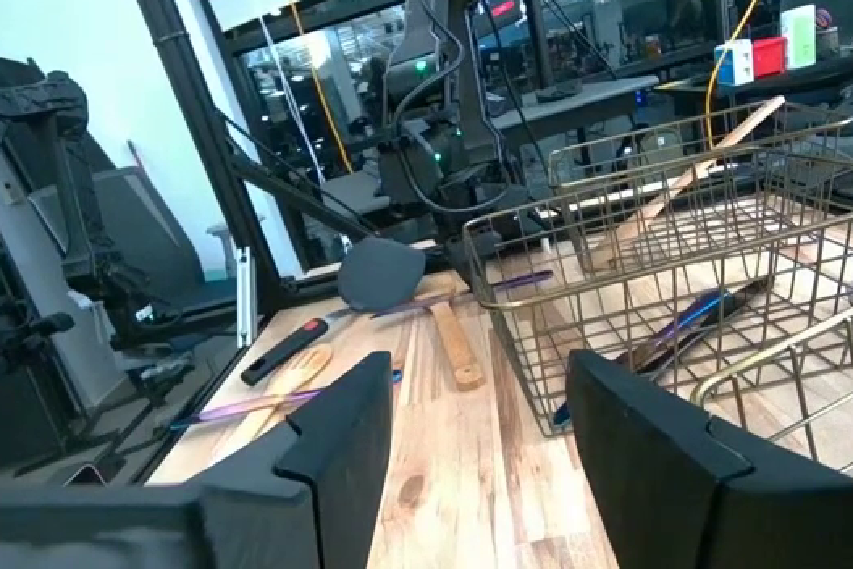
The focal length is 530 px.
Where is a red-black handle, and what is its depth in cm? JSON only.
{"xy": [296, 341], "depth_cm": 60.8}
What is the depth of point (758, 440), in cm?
6.7
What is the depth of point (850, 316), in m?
0.204
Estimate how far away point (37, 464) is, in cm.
250.3
